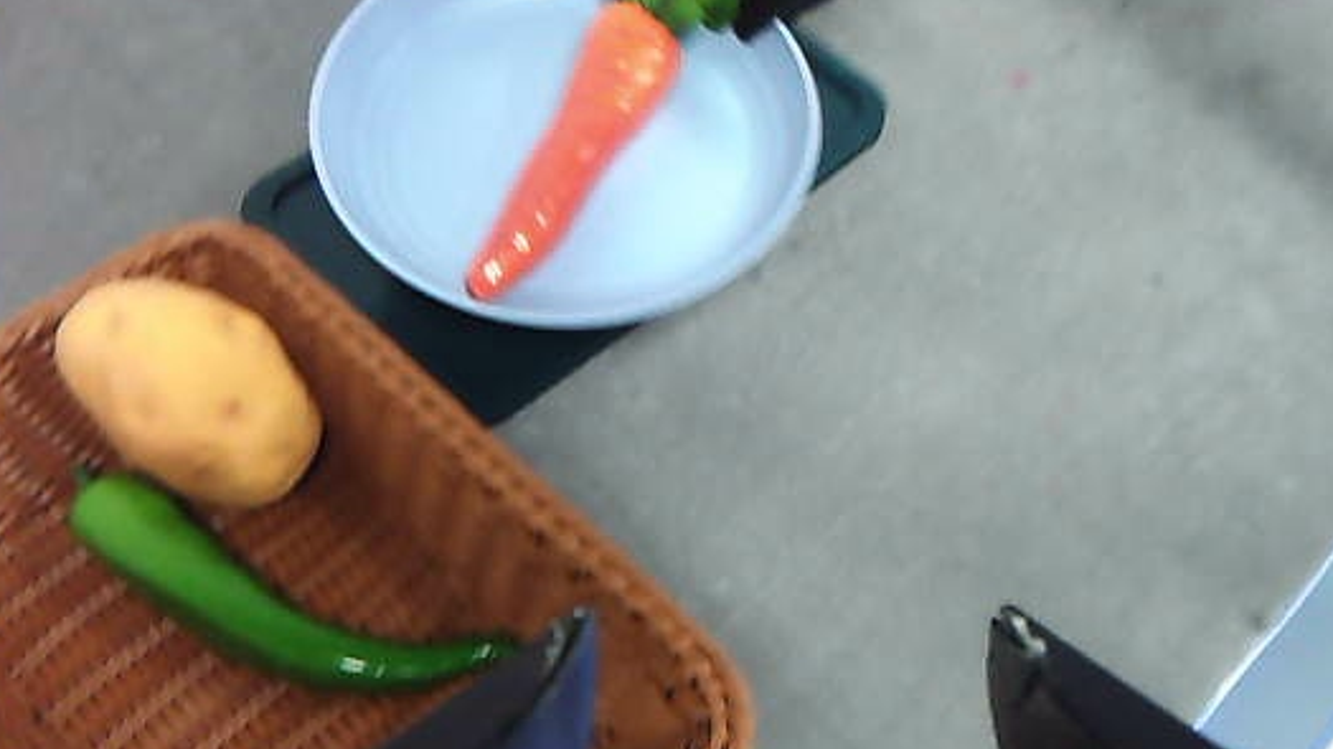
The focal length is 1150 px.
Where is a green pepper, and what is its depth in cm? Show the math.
Location: (247, 592)
Edge pixels: (68, 516), (448, 680)
Apparent span = √((448 − 68)² + (680 − 516)²) = 414 px
Physical span ≈ 14.0 cm
Distance from the camera = focal length × physical span ÷ apparent span = 1150 × 14.0 ÷ 414 = 38.9 cm
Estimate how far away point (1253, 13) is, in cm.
62.5
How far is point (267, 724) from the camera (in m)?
0.388
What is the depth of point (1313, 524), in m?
0.471
